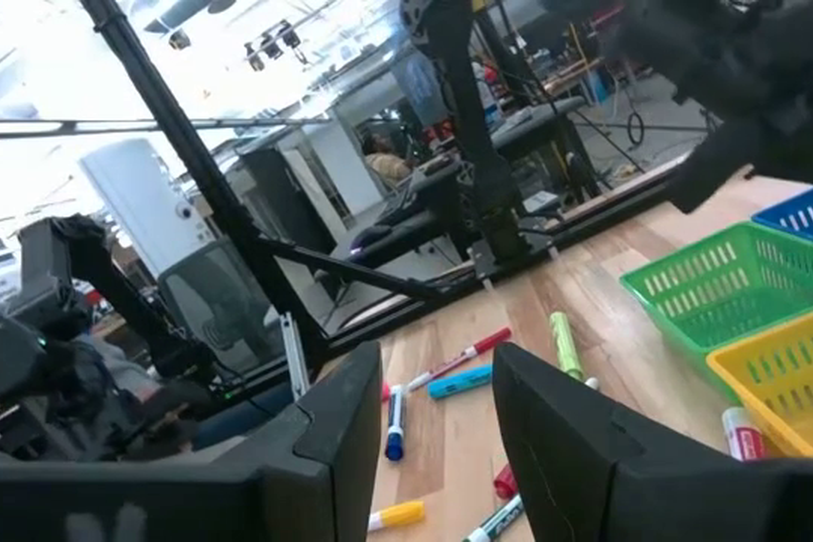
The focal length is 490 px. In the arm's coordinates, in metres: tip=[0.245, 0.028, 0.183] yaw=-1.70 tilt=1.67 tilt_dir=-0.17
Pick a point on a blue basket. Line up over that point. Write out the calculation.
Blue basket: at (804, 216)
Going straight down, the gripper lands: below the picture
Error right in the picture ≈ 0.289 m
Error up in the picture ≈ 0.296 m
Picture right, in the arm's axes = (cos(yaw), sin(yaw)) = (cos(-1.70), sin(-1.70)) = (-0.129, -0.992)
Picture up, in the arm's axes = (-sin(yaw), cos(yaw)) = (0.992, -0.129)
Move = error right × picture right + error up × picture up = 0.289 × (-0.129, -0.992) + 0.296 × (0.992, -0.129) = (0.256, -0.325) m
New position = tip + move = (0.245, 0.028) + (0.256, -0.325) = (0.501, -0.297) m
Length of the move = √(0.256² + (-0.325)²) = 0.414 m
Already lined up (within 0.02 m)? 0.414 ≥ 0.02, so no
